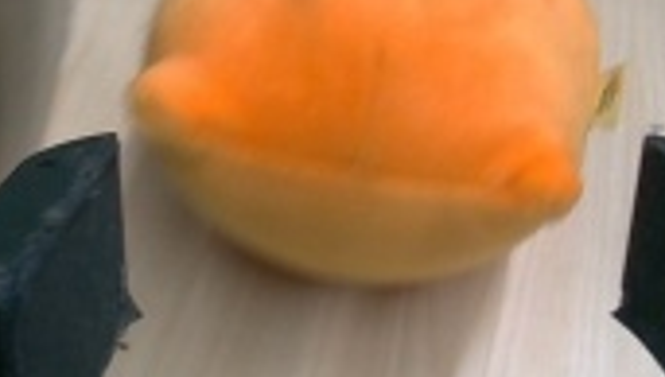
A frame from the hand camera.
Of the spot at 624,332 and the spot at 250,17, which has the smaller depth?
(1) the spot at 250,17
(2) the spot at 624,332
(1) the spot at 250,17
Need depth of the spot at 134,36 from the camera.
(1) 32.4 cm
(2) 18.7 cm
(1) 32.4 cm
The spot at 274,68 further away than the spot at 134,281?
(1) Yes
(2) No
(2) No
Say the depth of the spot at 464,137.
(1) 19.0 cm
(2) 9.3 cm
(1) 19.0 cm
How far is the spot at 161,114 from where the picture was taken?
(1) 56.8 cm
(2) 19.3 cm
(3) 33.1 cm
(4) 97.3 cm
(2) 19.3 cm
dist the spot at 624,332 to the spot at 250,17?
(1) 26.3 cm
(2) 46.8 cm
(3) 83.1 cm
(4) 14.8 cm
(4) 14.8 cm
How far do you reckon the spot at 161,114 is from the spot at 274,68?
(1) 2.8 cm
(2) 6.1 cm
(1) 2.8 cm
